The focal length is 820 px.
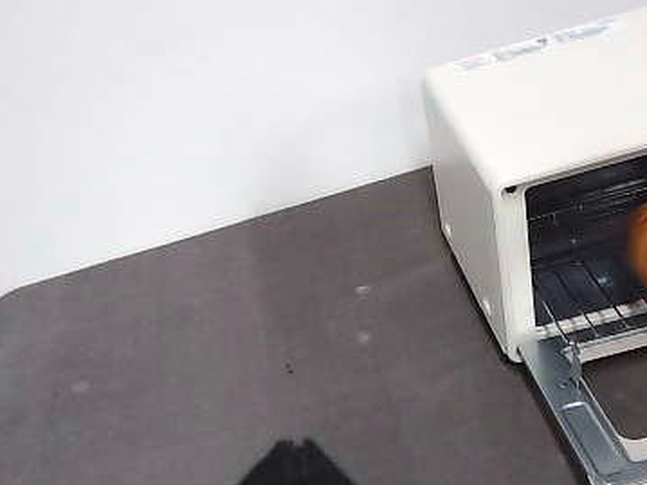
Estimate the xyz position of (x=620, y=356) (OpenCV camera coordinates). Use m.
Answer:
(0.248, 0.095, 0.688)

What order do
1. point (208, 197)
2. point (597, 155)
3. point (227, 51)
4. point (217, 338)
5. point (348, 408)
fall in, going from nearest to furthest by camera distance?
1. point (597, 155)
2. point (348, 408)
3. point (217, 338)
4. point (227, 51)
5. point (208, 197)

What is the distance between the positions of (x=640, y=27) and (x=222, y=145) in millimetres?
446

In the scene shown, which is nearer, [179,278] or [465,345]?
[465,345]

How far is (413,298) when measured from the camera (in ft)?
2.634

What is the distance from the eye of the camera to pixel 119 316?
885 millimetres

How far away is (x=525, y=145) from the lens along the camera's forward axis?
1.949 ft

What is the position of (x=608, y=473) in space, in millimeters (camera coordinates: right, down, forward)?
(188, 153, 541)

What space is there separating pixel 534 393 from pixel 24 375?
0.513 metres

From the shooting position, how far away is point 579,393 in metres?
0.605

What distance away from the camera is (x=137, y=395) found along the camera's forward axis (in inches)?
30.50

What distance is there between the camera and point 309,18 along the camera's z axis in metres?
0.877

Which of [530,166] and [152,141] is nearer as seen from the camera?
[530,166]

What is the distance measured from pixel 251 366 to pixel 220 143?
0.283m

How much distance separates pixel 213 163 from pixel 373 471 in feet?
1.435

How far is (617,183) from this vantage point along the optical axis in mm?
735

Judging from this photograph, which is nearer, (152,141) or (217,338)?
(217,338)

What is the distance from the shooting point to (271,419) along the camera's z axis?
0.715 meters

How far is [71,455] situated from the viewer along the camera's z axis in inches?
28.73

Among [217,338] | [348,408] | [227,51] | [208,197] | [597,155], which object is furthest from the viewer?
[208,197]

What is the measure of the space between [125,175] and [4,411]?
29.3cm

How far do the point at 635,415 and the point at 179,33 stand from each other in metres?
0.570

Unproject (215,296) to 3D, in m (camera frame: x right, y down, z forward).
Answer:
(-0.117, 0.058, 0.875)
